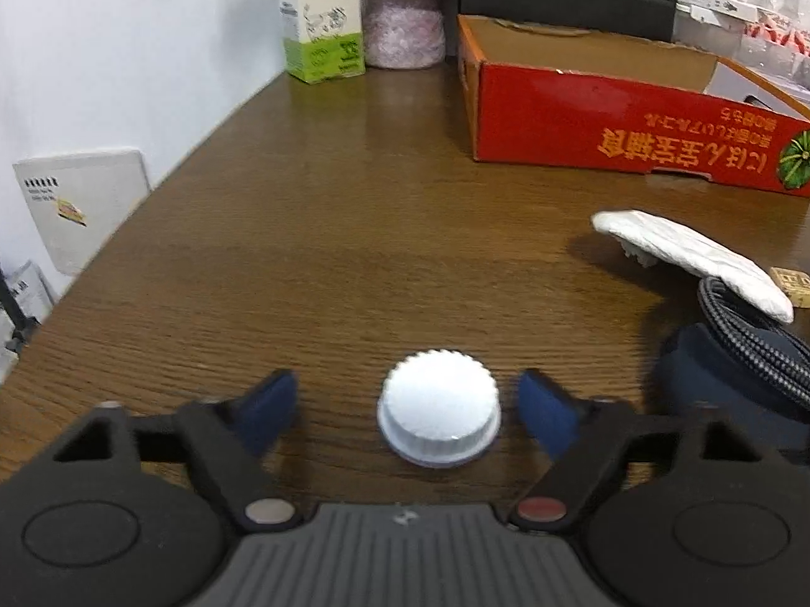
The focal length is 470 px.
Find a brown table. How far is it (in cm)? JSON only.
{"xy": [298, 221], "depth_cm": 25.7}
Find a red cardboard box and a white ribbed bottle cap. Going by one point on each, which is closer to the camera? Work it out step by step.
Red cardboard box: at (640, 128), depth ≈ 28.0 cm
White ribbed bottle cap: at (438, 417), depth ≈ 14.0 cm
Depths: 14.0 < 28.0
Closer: white ribbed bottle cap
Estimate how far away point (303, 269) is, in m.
0.223
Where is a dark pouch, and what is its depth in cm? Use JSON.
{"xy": [746, 395], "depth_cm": 12.4}
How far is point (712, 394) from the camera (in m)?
0.129
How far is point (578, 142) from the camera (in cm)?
29.3
